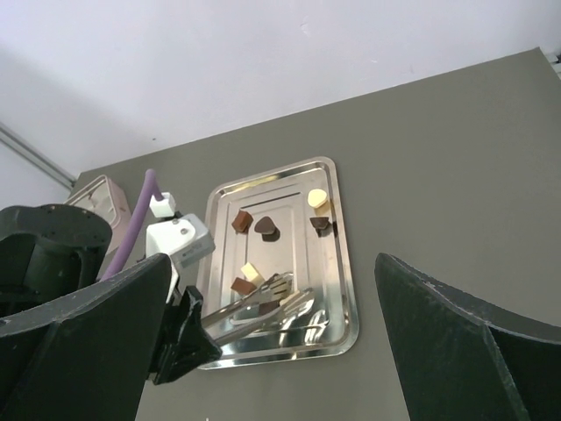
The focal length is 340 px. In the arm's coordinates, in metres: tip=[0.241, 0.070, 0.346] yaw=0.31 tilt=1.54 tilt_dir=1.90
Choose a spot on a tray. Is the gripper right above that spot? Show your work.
Tray: at (326, 332)
Spot straight below the gripper: (383, 398)
Gap right in the picture ~ -0.060 m
Gap up in the picture ~ 0.082 m
Picture right, in the arm's axes = (cos(yaw), sin(yaw)) = (cos(0.31), sin(0.31)) = (0.952, 0.305)
Picture up, in the arm's axes = (-sin(yaw), cos(yaw)) = (-0.305, 0.952)
Move = gap right * picture right + gap up * picture up = -0.060 * (0.952, 0.305) + 0.082 * (-0.305, 0.952) = (-0.082, 0.060) m
Goal = tip + move = (0.241, 0.070) + (-0.082, 0.060) = (0.159, 0.130) m
Distance to move = sqrt((-0.082)**2 + 0.060**2) = 0.102 m
Lined up (within 0.02 m)? 0.102 >= 0.02, so no
